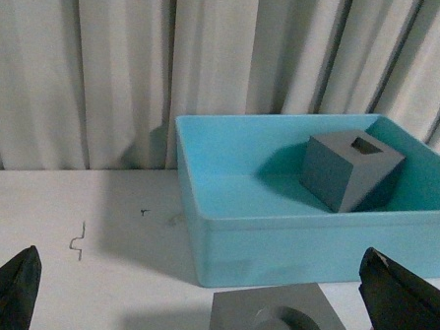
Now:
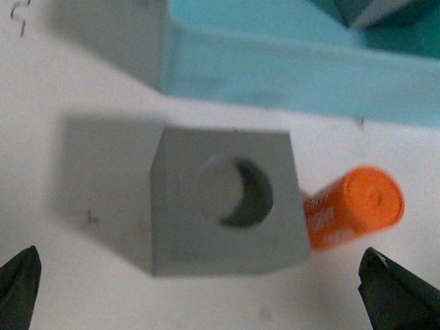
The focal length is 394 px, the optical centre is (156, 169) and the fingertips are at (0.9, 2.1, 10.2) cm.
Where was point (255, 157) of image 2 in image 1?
[295, 305]
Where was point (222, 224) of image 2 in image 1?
out of view
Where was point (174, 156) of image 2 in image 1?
[228, 314]
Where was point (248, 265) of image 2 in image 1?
out of view
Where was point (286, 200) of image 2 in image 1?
out of view
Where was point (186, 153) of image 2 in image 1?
[237, 310]
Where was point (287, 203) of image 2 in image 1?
out of view
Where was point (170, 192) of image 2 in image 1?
out of view
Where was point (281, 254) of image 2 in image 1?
out of view
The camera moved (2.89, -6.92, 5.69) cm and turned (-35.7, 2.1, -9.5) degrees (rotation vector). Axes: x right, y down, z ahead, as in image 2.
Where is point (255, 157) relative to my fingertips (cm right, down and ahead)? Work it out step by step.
Same point in image 1: (295, 305)
Lens distortion: small
Corrected for the turn = (295, 305) rotated by (35.7, -2.1, 9.5) degrees = (272, 72)
Shift in y = 72 - 157 = -85 px
Pixels from centre = 72 - 169 = -97 px
Depth = (focal length · move down - pixels from centre · move ahead) / shift = (394 · (-6.92) - (-97) · 5.69) / (-85) = (-2726.48 - (-551.93)) / (-85) = -2174.55 / (-85) = 25.6 cm
Right of the camera = (x - centre x) · depth / focal length = (255 - 156) · 25.6 / 394 = 6.4 cm
Down from the camera = (y - centre y) · depth / focal length = (157 - 169) · 25.6 / 394 = -0.8 cm
From the fingertips = (right, down, depth) - fingertips = (6.4, -0.8, 25.6) - (0.9, 2.1, 10.2) = (5.5, -2.9, 15.4) cm
Between the fingers? no
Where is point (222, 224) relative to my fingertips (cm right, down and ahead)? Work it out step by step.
Same point in image 1: out of view, so can't triangulate
Estimated depth ≈ 25.3 cm
Right of the camera = (x - centre x) · depth / focal length = (222 - 156) · 25.3 / 394 = 4.2 cm
Down from the camera = (y - centre y) · depth / focal length = (224 - 169) · 25.3 / 394 = 3.5 cm
From the fingertips = (right, down, depth) - fingertips = (4.2, 3.5, 25.3) - (0.9, 2.1, 10.2) = (3.3, 1.4, 15.1) cm
Between the fingers? no
